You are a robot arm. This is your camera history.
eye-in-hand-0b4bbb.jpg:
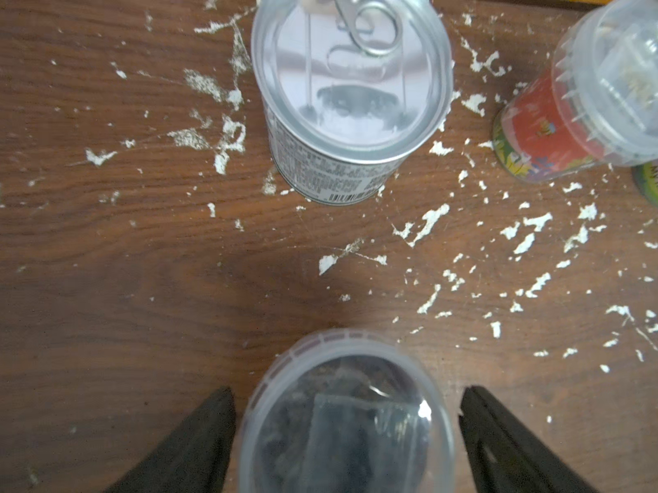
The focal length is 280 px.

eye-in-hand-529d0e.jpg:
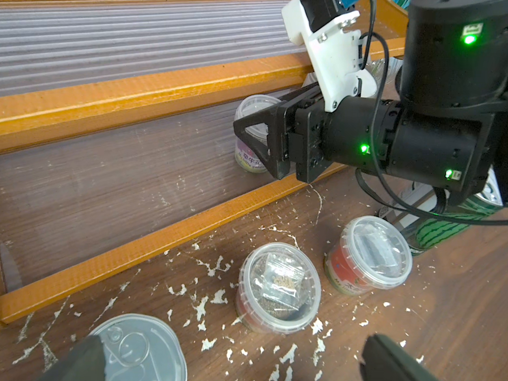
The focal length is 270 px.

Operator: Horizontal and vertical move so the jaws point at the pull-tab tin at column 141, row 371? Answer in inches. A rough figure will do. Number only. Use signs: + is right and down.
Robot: -2, 4
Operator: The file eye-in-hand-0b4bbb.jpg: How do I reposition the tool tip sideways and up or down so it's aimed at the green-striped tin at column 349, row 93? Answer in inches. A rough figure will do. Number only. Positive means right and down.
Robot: 0, -3
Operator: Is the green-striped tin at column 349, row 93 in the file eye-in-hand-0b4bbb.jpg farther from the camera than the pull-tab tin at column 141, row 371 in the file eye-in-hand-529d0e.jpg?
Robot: no
